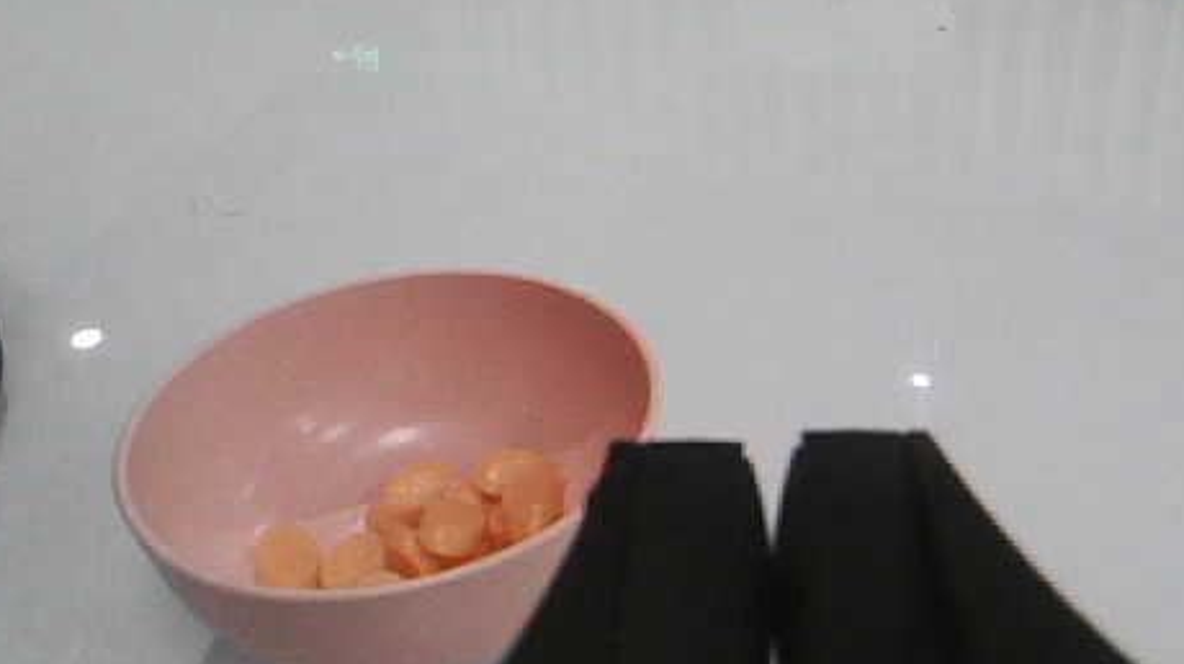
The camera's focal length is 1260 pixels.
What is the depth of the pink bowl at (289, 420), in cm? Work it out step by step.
Real size ≈ 12.9 cm
Edge pixels: (245, 649), (489, 273)
Size in pixels = sqrt((489 - 245)^2 + (649 - 273)^2) = 448 px
Depth = focal length * real size / size in pixels = 1260 * 12.9 / 448 = 36.3 cm
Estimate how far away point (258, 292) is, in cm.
48.7
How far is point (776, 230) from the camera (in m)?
0.526
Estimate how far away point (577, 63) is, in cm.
69.5
